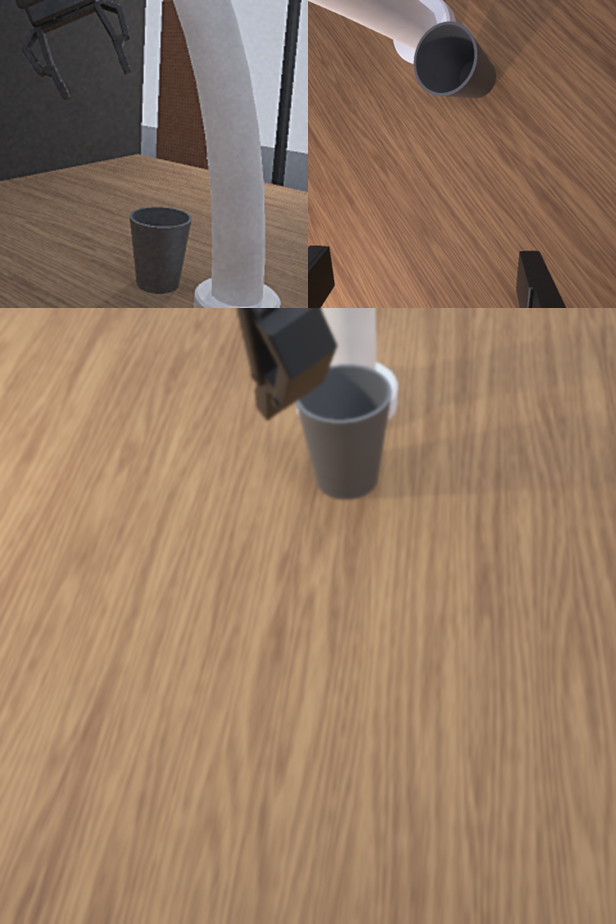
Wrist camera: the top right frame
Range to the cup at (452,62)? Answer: ~33.0 centimeters
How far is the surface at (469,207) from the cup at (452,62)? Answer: ~18.2 centimeters
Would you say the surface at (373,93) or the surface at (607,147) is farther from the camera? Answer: The surface at (373,93)
